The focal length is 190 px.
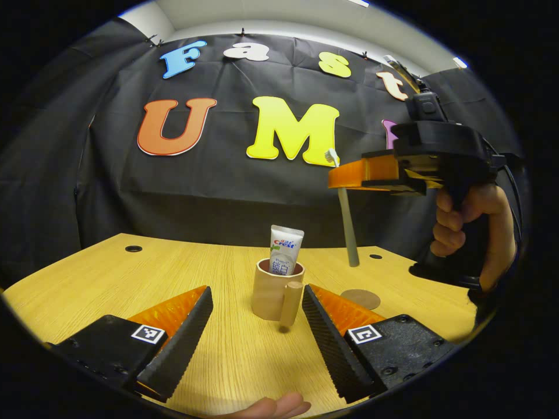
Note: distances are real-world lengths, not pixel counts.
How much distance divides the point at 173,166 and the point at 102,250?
0.375m

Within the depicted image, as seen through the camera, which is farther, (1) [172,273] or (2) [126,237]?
(2) [126,237]

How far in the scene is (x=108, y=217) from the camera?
0.461 m

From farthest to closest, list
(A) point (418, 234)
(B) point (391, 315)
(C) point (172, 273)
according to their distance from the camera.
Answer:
(A) point (418, 234) > (C) point (172, 273) > (B) point (391, 315)

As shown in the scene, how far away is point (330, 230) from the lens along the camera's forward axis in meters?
0.682

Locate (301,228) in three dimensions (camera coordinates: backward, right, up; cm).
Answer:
(-64.9, 7.8, -7.5)

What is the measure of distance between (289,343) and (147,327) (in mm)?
207

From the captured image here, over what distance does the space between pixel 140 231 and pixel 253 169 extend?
471 millimetres

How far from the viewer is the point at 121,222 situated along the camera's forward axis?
19.41 inches

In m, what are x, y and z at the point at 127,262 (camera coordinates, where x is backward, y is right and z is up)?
(-0.311, -0.350, -0.142)

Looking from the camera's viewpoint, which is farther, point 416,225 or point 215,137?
point 416,225

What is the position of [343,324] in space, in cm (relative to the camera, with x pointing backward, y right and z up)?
(-8.5, 4.0, -7.5)

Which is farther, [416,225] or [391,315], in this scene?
[416,225]

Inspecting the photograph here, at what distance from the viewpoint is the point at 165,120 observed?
0.503 meters

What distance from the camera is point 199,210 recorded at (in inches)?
21.86

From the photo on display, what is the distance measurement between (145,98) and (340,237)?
3.302ft

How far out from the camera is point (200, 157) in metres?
0.543

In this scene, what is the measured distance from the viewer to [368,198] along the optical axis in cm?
68.9

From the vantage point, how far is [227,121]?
22.07 inches

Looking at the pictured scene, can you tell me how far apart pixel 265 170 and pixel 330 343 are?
57.5 centimetres

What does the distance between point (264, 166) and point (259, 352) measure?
0.564 m

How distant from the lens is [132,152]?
47.3 centimetres

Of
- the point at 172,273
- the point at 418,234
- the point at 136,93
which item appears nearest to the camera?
the point at 172,273
